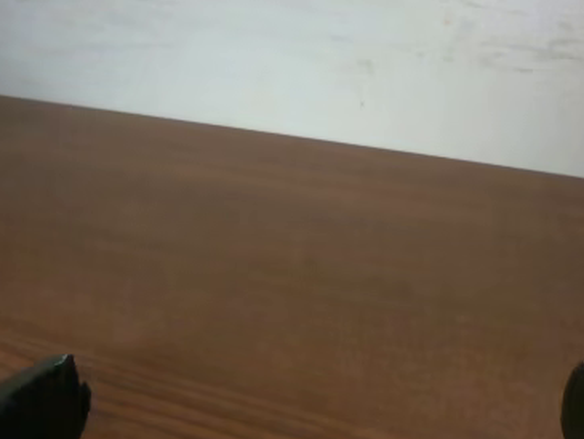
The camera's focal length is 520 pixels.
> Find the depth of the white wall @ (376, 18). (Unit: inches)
Around 22 inches.
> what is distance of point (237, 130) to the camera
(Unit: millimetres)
The depth is 655 millimetres.
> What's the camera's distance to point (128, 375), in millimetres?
I'd estimate 321 millimetres.
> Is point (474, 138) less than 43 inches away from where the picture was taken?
yes
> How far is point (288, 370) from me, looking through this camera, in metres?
About 0.33 metres.
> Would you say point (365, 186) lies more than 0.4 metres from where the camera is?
yes
